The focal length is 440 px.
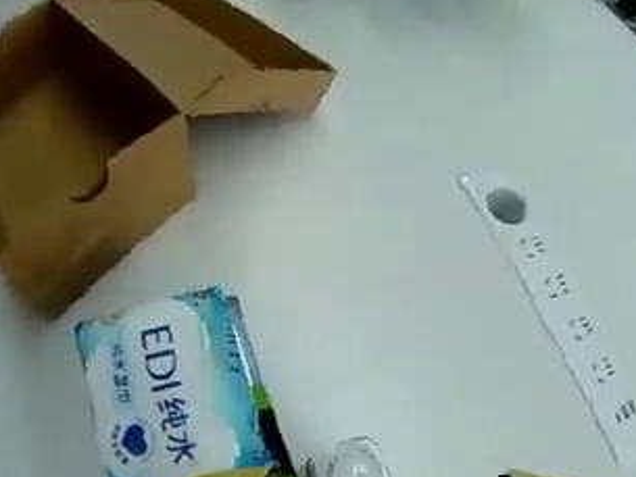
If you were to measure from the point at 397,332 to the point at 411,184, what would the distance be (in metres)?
0.136

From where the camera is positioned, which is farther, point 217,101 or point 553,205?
point 553,205

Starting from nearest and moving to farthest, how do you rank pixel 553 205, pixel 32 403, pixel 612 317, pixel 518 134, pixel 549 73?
pixel 32 403
pixel 612 317
pixel 553 205
pixel 518 134
pixel 549 73

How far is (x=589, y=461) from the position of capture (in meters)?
0.259

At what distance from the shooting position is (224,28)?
16.80 inches

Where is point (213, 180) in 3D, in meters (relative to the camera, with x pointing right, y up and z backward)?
(-0.087, 0.049, -0.358)

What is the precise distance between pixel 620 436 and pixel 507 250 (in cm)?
18.9

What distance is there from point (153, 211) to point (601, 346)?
0.377 meters

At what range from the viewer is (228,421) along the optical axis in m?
0.206

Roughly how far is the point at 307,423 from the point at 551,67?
0.543 m

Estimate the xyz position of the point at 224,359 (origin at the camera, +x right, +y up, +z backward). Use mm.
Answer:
(-53, -66, -236)

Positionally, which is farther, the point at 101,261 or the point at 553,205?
the point at 553,205

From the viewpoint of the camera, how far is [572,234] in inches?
14.43

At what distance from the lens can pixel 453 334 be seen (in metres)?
0.307

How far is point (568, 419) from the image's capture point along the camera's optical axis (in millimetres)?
276

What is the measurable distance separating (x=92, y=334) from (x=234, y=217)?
5.86 inches

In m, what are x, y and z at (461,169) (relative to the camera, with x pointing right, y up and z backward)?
(0.132, 0.065, -0.390)

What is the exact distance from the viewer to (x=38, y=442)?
239 mm

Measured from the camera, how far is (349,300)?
1.033ft

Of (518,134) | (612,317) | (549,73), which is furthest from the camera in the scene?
(549,73)

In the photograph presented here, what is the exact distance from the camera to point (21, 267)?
0.748 feet

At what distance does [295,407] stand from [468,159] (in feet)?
0.901

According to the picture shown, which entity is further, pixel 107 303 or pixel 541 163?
pixel 541 163
